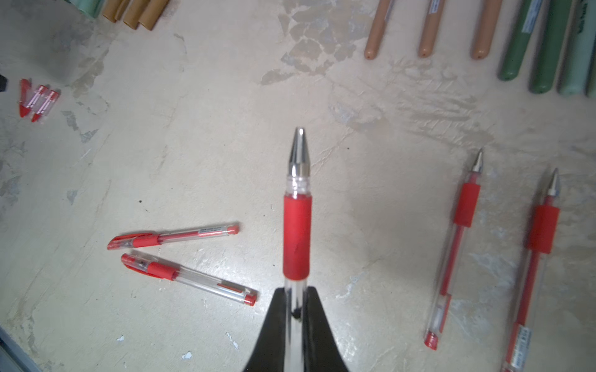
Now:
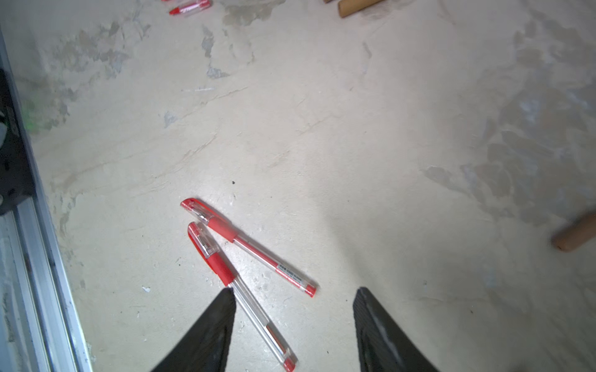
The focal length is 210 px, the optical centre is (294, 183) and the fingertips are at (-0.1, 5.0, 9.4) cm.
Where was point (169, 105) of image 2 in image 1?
[66, 186]
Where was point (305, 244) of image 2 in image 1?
[214, 201]
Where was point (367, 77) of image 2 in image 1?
[189, 54]
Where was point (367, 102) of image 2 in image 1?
[198, 69]
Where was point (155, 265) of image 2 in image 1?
[118, 313]
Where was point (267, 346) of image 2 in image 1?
[230, 300]
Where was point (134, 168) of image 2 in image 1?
[64, 254]
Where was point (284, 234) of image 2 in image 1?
[195, 206]
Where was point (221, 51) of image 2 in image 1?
[83, 118]
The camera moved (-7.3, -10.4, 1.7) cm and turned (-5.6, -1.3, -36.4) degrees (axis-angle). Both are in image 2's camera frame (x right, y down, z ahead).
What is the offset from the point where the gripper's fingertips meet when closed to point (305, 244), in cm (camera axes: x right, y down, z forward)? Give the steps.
Match in image 1: (214, 201)
Lens distortion: small
Corrected for the turn = (214, 201) rotated by (5.6, 1.3, 36.4) degrees = (230, 132)
Parallax in y = 132 − 244 = -112 px
Pixels from centre = 132 − 183 = -51 px
Depth = (focal length × move down − pixels from centre × move ahead) / parallax = (210 × (-10.4) − (-51) × 1.7) / (-112) = (-2184 − (-86.7)) / (-112) = -2097.3 / (-112) = 18.7 cm
Right of the camera ≈ 1.0 cm
Down from the camera ≈ 5.1 cm
Offset = (right, down, depth) − fingertips = (1.0, 5.1, 18.7) − (-0.1, 5.0, 9.4) = (1.1, 0.1, 9.3) cm
Is that point where the fingertips would close? no
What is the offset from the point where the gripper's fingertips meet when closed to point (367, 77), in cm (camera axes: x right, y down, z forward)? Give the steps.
Match in image 1: (189, 54)
Lens distortion: small
Corrected for the turn = (189, 54) rotated by (5.6, 1.3, 36.4) degrees = (297, -14)
Parallax in y = -14 − 77 = -91 px
Pixels from centre = -14 − 183 = -197 px
Depth = (focal length × move down − pixels from centre × move ahead) / parallax = (210 × (-10.4) − (-197) × 1.7) / (-91) = (-2184 − (-334.9)) / (-91) = -1849.1 / (-91) = 20.3 cm
Right of the camera ≈ 7.0 cm
Down from the camera ≈ -9.6 cm
Offset = (right, down, depth) − fingertips = (7.0, -9.6, 20.3) − (-0.1, 5.0, 9.4) = (7.1, -14.6, 10.9) cm
Is that point where the fingertips would close? no
